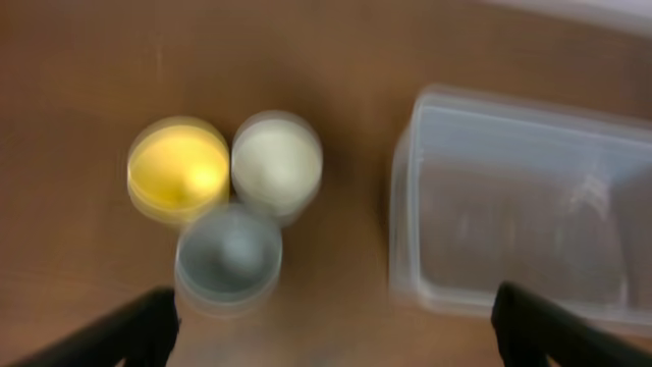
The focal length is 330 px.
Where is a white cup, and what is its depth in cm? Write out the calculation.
Location: (277, 162)
Opposite edges: (236, 133), (317, 190)
Size in the image = sqrt((317 - 236)^2 + (190 - 133)^2) = 99 px
True size ≈ 8.5 cm
Distance from the camera = focal length * true size / size in the image = 330 * 8.5 / 99 = 28.3 cm
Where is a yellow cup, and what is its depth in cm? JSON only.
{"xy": [179, 169], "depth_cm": 32.4}
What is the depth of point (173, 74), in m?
0.382
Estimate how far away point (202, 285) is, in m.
0.246
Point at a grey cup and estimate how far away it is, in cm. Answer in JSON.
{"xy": [229, 258], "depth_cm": 32.6}
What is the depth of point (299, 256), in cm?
33.6
